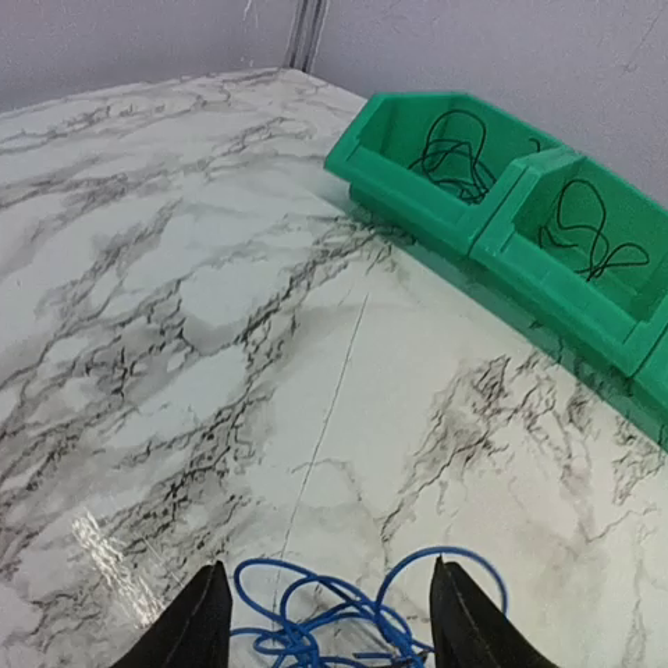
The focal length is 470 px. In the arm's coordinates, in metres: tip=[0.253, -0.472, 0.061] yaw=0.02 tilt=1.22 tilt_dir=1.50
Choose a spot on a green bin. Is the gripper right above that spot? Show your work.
Green bin: pixel (387, 138)
Where the gripper would land: (288, 629)
Offset right in the picture ~ 0.050 m
Offset up in the picture ~ 0.313 m
Picture right, in the arm's axes = (cos(yaw), sin(yaw)) = (cos(0.02), sin(0.02)) = (1.000, 0.020)
Picture up, in the arm's axes = (-sin(yaw), cos(yaw)) = (-0.020, 1.000)
Move = offset right * picture right + offset up * picture up = 0.050 * (1.000, 0.020) + 0.313 * (-0.020, 1.000) = (0.044, 0.314) m
New position = tip + move = (0.253, -0.472) + (0.044, 0.314) = (0.297, -0.158) m
Distance to move = sqrt(0.044**2 + 0.314**2) = 0.317 m
Lined up (within 0.02 m)? 0.317 >= 0.02, so no
